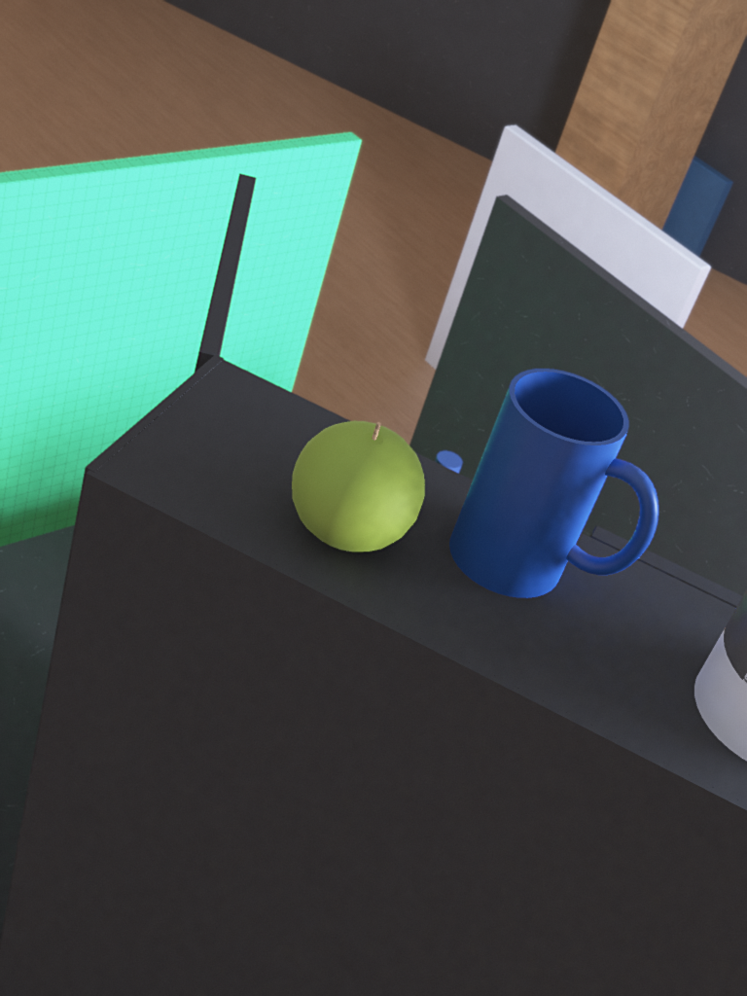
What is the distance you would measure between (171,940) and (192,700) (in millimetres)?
222

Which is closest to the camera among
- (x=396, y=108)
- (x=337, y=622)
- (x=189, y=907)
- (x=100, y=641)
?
(x=337, y=622)

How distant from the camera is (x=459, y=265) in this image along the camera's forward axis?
370.8cm

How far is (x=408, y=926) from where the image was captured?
0.886 metres

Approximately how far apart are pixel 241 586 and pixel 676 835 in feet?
0.874

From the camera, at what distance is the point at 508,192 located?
11.558 ft

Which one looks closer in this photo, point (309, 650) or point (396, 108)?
point (309, 650)

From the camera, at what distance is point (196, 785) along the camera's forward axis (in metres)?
0.899

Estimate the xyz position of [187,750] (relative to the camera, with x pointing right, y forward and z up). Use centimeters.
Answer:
(-11.3, 88.7, -15.3)

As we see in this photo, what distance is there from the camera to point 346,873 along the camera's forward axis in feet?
2.902

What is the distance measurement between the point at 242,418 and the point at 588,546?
0.726ft

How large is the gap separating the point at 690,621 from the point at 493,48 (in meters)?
4.259

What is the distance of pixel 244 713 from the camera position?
2.789 feet

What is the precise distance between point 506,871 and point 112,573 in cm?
28.1

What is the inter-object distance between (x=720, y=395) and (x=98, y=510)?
3.303 ft

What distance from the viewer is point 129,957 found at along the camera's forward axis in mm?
1020

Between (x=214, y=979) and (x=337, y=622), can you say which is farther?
(x=214, y=979)

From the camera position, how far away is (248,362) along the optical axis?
1.926 metres

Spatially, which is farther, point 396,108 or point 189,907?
point 396,108

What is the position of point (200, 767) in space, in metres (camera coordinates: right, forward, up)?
(-0.105, 0.890, -0.164)

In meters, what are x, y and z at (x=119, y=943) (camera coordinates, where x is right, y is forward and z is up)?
(-0.177, 1.017, -0.310)

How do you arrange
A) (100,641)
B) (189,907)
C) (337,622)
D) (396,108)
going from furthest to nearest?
(396,108) > (189,907) > (100,641) > (337,622)

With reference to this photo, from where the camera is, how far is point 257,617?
0.808 meters
